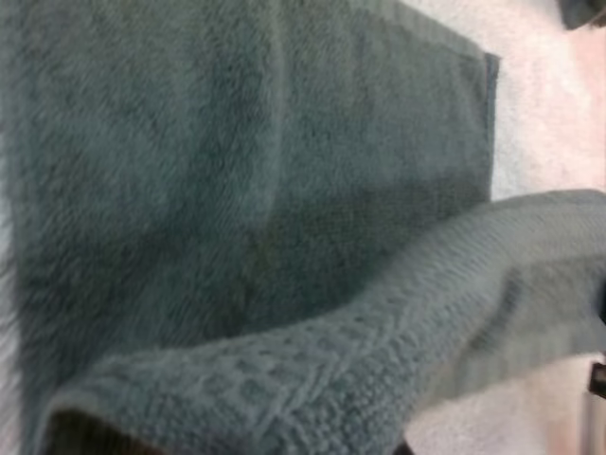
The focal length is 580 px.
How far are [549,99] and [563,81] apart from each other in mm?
41

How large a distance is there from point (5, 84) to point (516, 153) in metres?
0.302

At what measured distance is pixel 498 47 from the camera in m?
0.335

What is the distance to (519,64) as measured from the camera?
0.362 meters

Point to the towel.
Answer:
[378, 322]

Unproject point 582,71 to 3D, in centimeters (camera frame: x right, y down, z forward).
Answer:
(22.1, -13.8, 48.5)

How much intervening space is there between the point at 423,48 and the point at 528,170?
148 millimetres

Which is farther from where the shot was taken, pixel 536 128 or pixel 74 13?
pixel 536 128

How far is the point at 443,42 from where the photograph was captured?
0.924 feet

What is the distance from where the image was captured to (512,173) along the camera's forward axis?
355 mm

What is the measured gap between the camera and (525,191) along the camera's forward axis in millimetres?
372

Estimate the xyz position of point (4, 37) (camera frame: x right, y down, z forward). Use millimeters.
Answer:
(-68, -43, 126)

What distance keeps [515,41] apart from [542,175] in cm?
9.5

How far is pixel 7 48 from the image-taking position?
0.126 m

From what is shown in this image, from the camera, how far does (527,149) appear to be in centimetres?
37.6

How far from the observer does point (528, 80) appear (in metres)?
0.377

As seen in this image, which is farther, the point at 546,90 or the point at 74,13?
the point at 546,90
